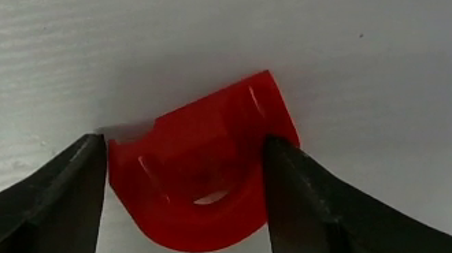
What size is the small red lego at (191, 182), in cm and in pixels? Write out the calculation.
Physical span ~ 5.0 cm
Edges: (128, 212), (297, 134)
Apparent span = sqrt((297 - 128)**2 + (212 - 134)**2) = 186 px
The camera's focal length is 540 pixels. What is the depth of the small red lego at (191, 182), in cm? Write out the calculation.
Distance from the camera = focal length * physical span / apparent span = 540 * 5.0 / 186 = 14.5 cm
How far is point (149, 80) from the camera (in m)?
0.145
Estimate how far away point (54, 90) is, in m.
0.145
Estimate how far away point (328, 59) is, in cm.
14.5
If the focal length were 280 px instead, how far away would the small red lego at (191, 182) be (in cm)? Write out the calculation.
Distance from the camera = focal length * physical span / apparent span = 280 * 5.0 / 186 = 7.5 cm
